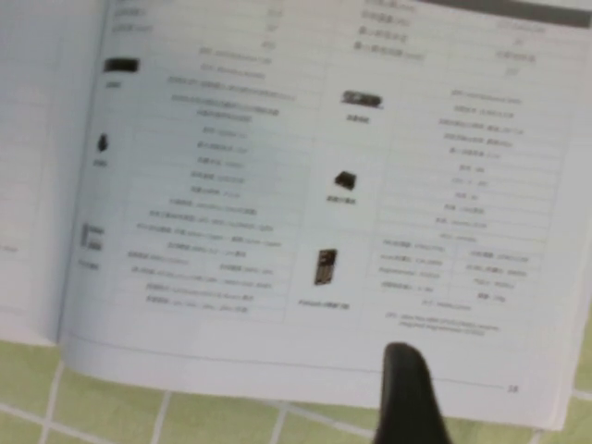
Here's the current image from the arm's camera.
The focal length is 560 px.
the surface at (x=55, y=29) to the surface at (x=260, y=394) straight line	16.4 cm
distance from camera to the surface at (x=119, y=175)	21.9 cm
the surface at (x=260, y=394) z distance from camera	22.2 cm
distance from camera to the surface at (x=234, y=351)	22.1 cm
the surface at (x=254, y=346) depth	22.0 cm
